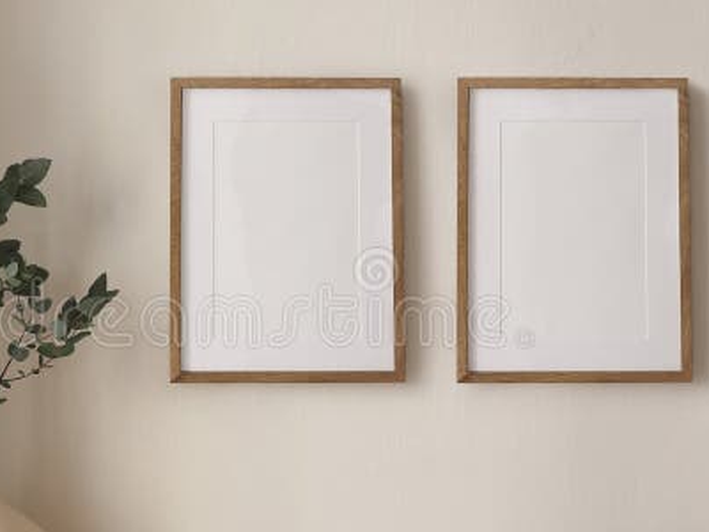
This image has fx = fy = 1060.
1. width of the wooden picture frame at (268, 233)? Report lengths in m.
0.27 m
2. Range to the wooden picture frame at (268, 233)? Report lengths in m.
1.26 m
